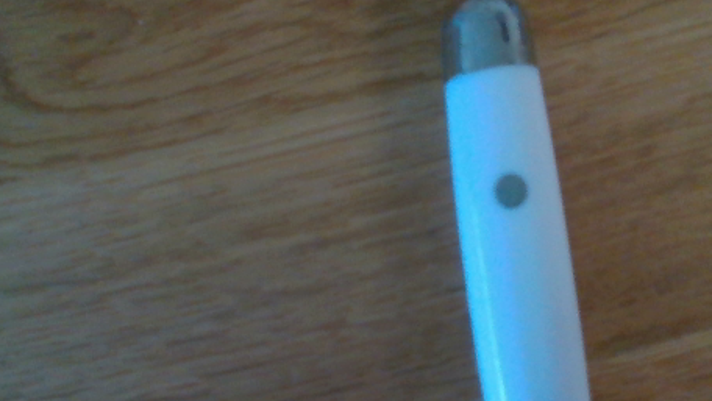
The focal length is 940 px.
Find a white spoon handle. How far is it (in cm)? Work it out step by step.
Position in the image: (523, 348)
Opposite edges: (472, 328), (577, 313)
Apparent size = sqrt((577 - 472)^2 + (328 - 313)^2) = 106 px
Real size ≈ 1.5 cm
Distance from the camera = focal length * real size / apparent size = 940 * 1.5 / 106 = 13.3 cm
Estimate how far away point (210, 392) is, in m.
0.151
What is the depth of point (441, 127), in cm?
15.6
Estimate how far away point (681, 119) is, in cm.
15.5
